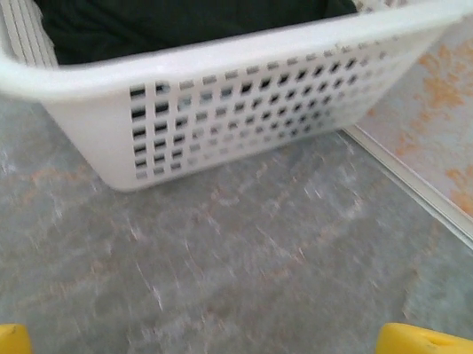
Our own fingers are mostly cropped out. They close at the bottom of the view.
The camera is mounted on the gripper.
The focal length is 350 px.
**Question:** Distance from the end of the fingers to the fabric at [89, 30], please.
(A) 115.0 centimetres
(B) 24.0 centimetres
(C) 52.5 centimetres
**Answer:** B

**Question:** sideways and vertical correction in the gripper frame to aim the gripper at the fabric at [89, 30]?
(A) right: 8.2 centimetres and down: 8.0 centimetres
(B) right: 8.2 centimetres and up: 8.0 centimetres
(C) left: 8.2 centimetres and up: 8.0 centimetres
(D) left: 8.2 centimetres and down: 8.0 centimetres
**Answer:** C

